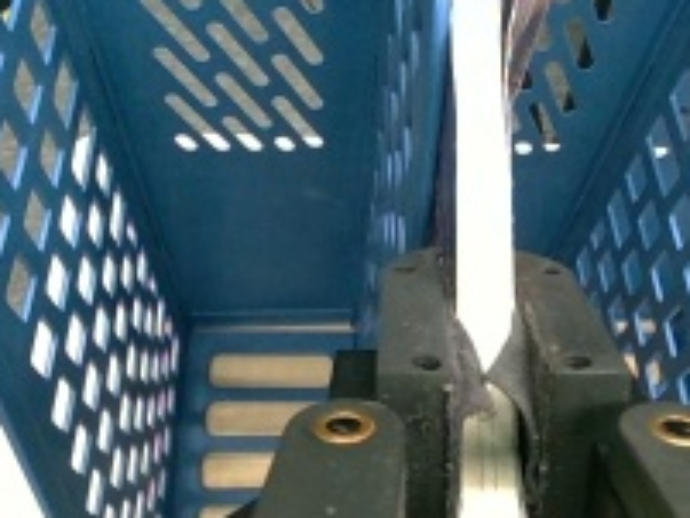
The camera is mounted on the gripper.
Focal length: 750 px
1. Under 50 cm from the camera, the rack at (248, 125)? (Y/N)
Y
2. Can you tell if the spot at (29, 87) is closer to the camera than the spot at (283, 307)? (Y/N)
Y
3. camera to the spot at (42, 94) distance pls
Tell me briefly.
Approximately 18.0 cm.
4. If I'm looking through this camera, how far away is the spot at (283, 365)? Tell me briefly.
36.2 cm from the camera.
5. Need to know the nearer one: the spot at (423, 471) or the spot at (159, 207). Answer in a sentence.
It looks like the spot at (423, 471) is nearer.
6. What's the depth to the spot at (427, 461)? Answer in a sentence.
That's 8.1 cm.
